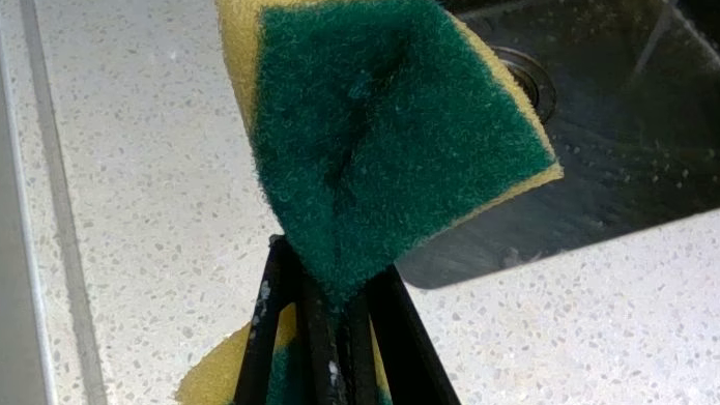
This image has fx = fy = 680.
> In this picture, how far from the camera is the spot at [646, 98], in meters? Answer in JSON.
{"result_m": 0.760}
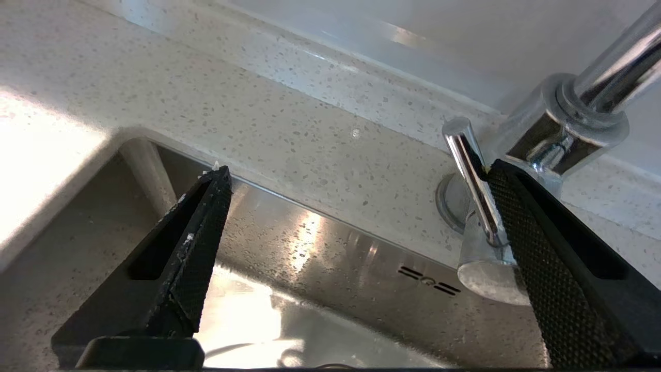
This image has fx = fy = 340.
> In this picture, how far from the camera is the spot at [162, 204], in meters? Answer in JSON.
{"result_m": 0.315}
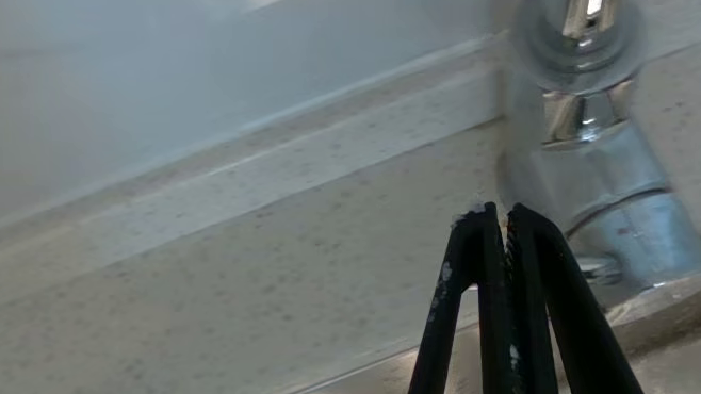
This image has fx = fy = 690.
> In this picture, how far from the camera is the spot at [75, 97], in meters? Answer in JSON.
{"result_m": 0.266}
